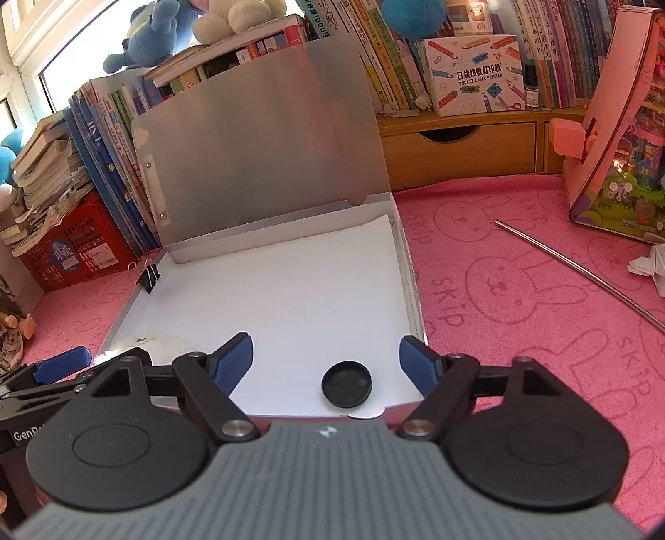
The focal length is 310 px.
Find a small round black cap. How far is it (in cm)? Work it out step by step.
Position in the image: (347, 386)
Edge pixels: (324, 396), (370, 373)
Size in pixels = sqrt((370 - 324)**2 + (396 - 373)**2) = 51 px
Physical size ~ 3.3 cm
Distance = focal length * physical size / size in pixels = 310 * 3.3 / 51 = 20.1 cm
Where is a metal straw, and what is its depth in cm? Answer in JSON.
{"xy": [582, 270], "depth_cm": 20.3}
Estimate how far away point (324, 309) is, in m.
0.255
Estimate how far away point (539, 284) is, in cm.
21.5
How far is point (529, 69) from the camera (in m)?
0.256
